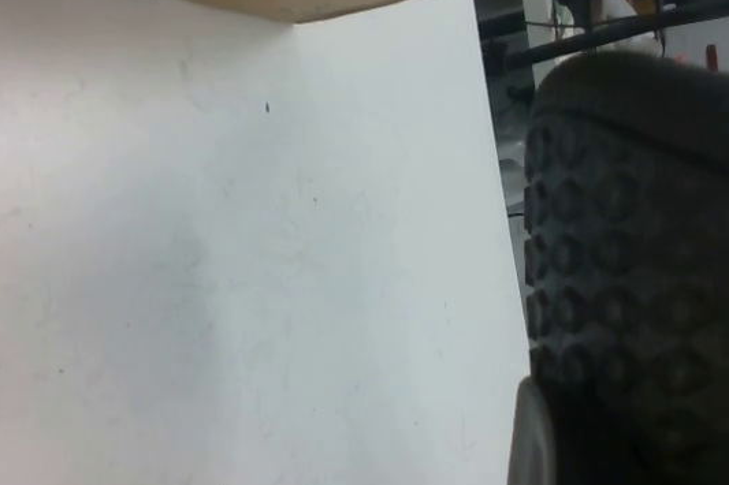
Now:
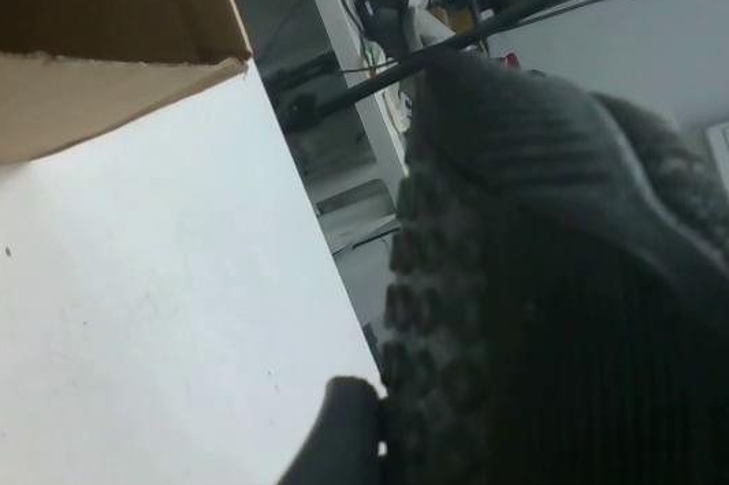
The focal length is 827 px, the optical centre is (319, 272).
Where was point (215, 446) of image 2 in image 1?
[395, 357]
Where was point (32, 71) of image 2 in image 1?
out of view
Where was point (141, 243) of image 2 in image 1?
[365, 139]
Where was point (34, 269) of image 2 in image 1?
[285, 133]
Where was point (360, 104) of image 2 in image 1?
[537, 67]
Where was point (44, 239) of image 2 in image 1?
[295, 106]
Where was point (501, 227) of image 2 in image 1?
moved
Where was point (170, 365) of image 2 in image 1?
[371, 266]
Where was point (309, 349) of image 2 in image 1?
[477, 292]
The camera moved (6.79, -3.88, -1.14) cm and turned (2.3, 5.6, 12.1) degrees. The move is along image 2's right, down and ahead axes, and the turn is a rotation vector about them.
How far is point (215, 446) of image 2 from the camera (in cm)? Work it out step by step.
Match in image 1: (395, 357)
Lens distortion: small
With the camera's turn undone = (395, 357) rotated by (-2.3, -5.6, -12.1) degrees = (334, 381)
Parallax in x = 334 - 215 = 119 px
Pixels from centre = 334 - 319 = 15 px
Depth = (focal length * move right - pixels from centre * move ahead) / parallax = (827 * 6.79 - 15 * (-1.14)) / 119 = (5615.33 - (-17.1)) / 119 = 5632.43 / 119 = 47.3 cm
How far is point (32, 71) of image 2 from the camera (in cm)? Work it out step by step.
Match in image 1: out of view, so can't triangulate
Depth ~ 23.2 cm
